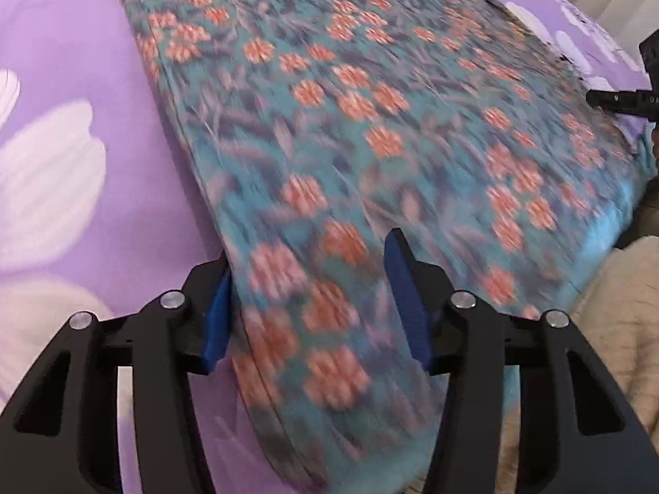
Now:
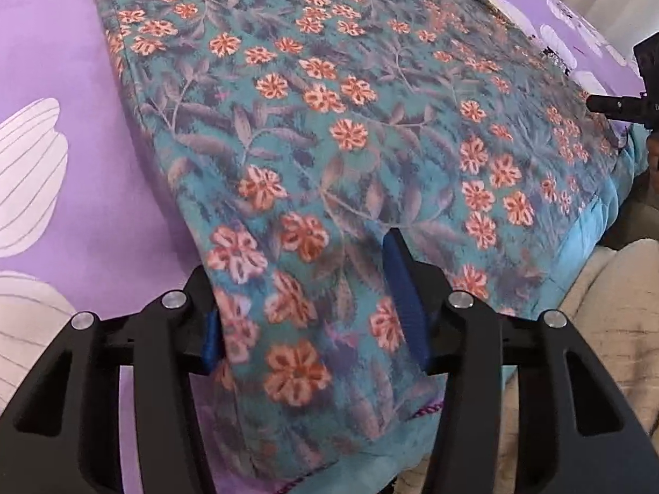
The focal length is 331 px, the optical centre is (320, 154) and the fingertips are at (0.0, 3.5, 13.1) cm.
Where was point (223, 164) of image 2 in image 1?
[266, 172]
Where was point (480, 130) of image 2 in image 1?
[505, 137]
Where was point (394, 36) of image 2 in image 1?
[420, 44]
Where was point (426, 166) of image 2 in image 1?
[457, 173]
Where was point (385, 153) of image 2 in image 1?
[419, 160]
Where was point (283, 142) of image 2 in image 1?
[323, 150]
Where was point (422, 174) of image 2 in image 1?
[453, 180]
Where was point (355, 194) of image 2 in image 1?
[392, 200]
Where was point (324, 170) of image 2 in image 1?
[362, 178]
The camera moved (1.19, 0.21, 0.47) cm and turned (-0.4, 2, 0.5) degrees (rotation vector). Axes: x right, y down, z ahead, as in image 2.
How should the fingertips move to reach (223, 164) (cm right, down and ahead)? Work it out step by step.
Match in image 1: (266, 172)
Lens distortion: too large to triangulate
Estimated depth ≈ 12.4 cm
Right of the camera ≈ -3.8 cm
Down from the camera ≈ 0.4 cm
From the fingertips = (right, down, depth) - fingertips = (-3.8, 0.4, 12.4) - (0.0, 3.5, 13.1) = (-3.8, -3.1, -0.7) cm
Would the fingertips close on that exact spot? no
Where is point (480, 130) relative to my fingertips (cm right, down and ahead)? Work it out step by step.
Match in image 1: (505, 137)
Lens distortion: too large to triangulate
Estimated depth ≈ 17.8 cm
Right of the camera ≈ 9.4 cm
Down from the camera ≈ -1.4 cm
From the fingertips = (right, down, depth) - fingertips = (9.4, -1.4, 17.8) - (0.0, 3.5, 13.1) = (9.4, -4.9, 4.7) cm
Would the fingertips close on that exact spot? no
